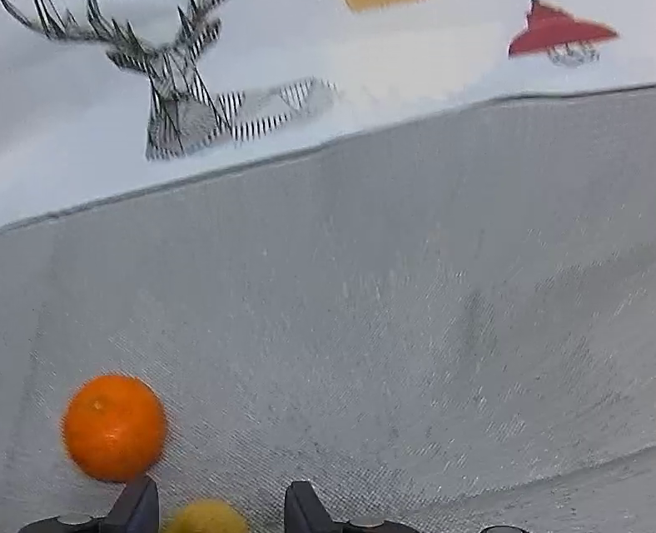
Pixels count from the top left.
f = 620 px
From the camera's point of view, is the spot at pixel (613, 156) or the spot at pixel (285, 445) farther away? the spot at pixel (613, 156)
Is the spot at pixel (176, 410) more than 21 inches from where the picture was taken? no
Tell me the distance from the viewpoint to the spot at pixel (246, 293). approximately 10.3 inches
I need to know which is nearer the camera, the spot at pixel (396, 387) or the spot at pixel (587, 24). the spot at pixel (396, 387)
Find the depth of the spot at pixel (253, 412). approximately 8.6 inches
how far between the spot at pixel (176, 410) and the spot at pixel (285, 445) approximately 1.8 inches
